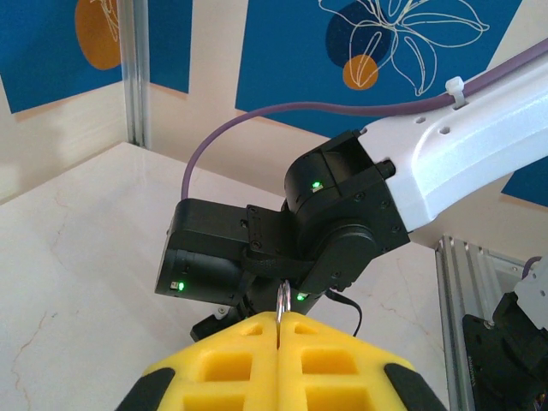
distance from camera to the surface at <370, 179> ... 7.5 in
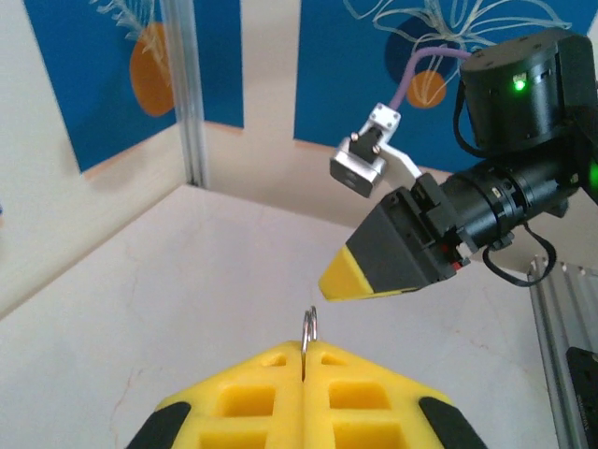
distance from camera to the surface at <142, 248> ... 25.0 in
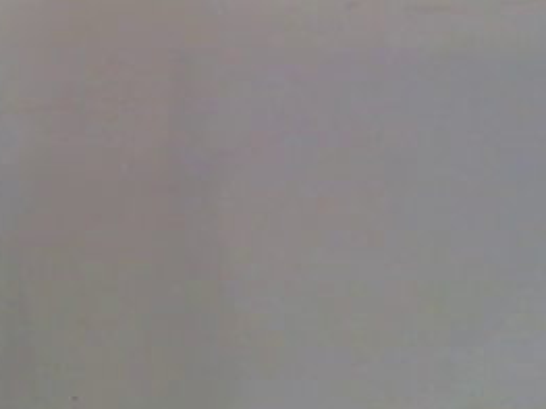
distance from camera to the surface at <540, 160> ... 15.2 in
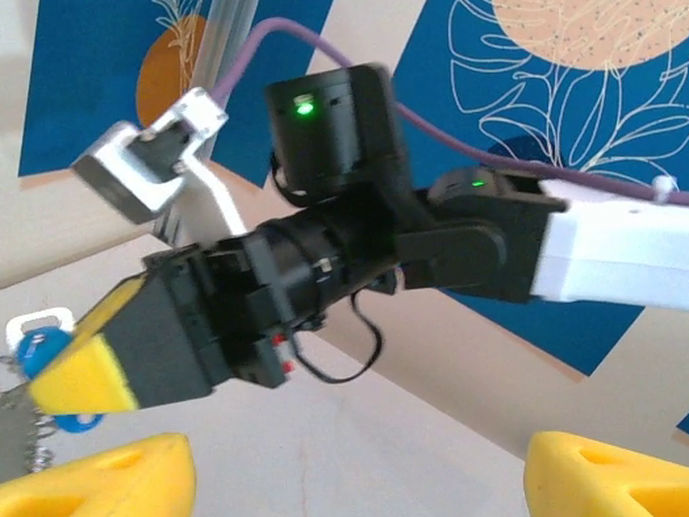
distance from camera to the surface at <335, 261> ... 10.8 in
